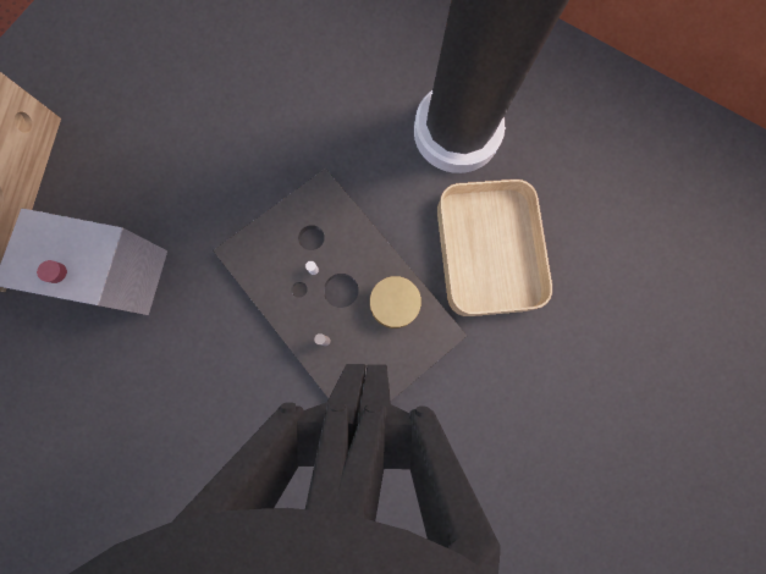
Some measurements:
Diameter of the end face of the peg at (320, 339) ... 0.9 cm
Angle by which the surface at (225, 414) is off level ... 0 deg
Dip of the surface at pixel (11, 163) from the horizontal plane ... 90 deg
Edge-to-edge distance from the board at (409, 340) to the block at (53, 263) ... 4.6 cm
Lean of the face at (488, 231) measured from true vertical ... 90 deg
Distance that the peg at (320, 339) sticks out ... 3.7 cm
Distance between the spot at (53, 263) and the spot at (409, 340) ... 28.7 cm
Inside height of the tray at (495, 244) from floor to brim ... 2.0 cm
